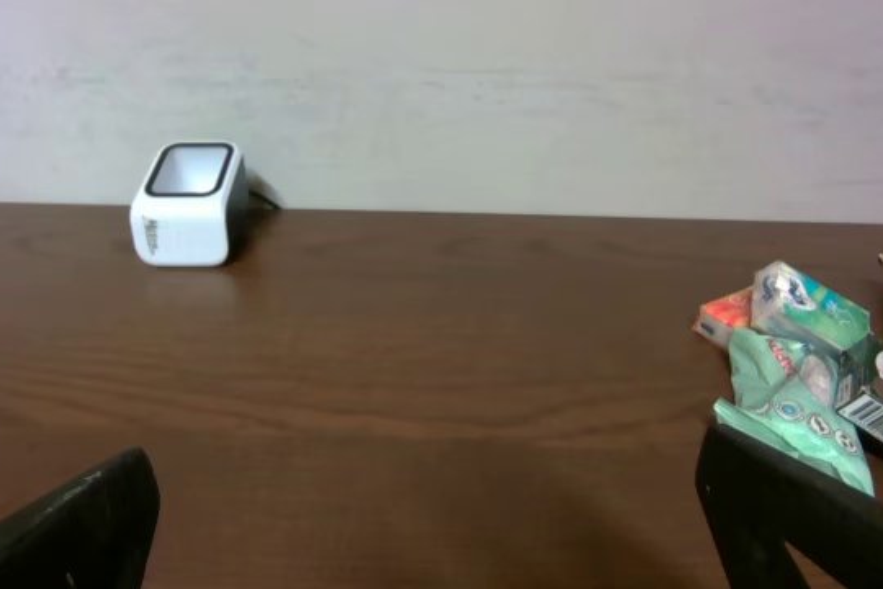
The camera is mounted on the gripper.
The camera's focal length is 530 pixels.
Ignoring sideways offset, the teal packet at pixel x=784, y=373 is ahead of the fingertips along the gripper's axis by 0.198 m.
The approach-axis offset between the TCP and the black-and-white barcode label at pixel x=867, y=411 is 0.158 m.
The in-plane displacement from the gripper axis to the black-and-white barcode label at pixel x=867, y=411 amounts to 0.241 m right and 0.103 m down.
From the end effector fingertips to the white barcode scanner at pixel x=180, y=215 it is 0.438 m.
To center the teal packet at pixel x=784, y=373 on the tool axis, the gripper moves 0.222 m right and 0.105 m down.
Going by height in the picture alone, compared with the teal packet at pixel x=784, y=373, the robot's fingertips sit lower.
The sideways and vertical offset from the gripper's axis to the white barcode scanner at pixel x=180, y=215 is 0.209 m left and 0.061 m down.
